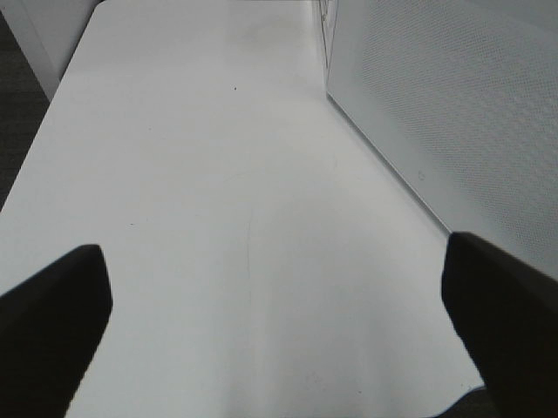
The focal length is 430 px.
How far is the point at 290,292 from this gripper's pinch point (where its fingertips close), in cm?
27.1

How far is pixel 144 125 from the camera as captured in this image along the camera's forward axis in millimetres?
520

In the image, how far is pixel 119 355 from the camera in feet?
1.149

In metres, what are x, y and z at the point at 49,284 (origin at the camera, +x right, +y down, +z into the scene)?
(-0.050, 0.021, 0.095)

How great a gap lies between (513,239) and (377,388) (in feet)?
0.518

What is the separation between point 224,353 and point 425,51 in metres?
0.298

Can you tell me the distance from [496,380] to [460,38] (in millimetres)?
282

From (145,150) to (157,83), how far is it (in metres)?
0.124

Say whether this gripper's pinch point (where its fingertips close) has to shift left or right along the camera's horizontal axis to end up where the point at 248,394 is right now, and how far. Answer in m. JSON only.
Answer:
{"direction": "left", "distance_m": 0.022}

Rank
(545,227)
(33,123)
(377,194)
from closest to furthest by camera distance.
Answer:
1. (545,227)
2. (377,194)
3. (33,123)

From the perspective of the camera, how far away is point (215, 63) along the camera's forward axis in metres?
0.599

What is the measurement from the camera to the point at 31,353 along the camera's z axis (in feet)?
0.284

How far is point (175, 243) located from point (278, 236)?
0.100 m

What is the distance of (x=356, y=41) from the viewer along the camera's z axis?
446 mm

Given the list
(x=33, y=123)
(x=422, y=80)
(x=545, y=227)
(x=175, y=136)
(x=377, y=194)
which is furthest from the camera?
(x=33, y=123)

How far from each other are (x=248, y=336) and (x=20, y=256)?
23.0 cm

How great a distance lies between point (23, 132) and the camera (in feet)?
5.314

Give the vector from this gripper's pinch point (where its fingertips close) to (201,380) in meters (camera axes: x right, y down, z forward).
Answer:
(-0.059, 0.118, 0.217)

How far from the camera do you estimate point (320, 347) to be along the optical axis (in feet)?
1.160

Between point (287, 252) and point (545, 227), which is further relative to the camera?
point (287, 252)

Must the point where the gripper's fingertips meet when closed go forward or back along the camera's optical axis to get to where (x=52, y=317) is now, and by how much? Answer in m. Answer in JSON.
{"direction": "back", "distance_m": 0.027}

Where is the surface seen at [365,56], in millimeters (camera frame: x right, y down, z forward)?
(90, -136, 440)

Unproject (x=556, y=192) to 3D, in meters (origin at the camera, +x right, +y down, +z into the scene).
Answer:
(0.186, 0.001, 0.290)

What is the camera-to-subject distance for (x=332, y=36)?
0.488m

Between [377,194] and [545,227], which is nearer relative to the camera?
[545,227]

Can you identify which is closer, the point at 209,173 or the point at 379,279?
the point at 379,279

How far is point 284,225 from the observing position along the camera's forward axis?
43.0 centimetres
